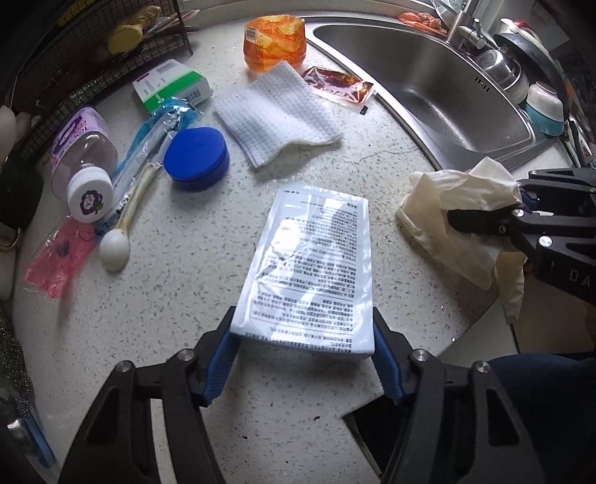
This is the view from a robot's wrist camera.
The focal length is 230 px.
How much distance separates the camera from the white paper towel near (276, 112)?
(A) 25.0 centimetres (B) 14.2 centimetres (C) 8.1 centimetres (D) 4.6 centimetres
B
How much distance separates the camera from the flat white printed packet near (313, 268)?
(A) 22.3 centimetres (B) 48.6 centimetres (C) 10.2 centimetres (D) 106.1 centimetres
C
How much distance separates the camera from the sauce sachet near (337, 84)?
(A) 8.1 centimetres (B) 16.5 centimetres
B
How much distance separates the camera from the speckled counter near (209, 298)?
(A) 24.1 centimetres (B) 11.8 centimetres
B
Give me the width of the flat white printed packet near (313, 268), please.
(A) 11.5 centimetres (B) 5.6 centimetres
B
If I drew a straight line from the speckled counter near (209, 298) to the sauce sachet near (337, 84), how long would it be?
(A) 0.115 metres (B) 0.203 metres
B
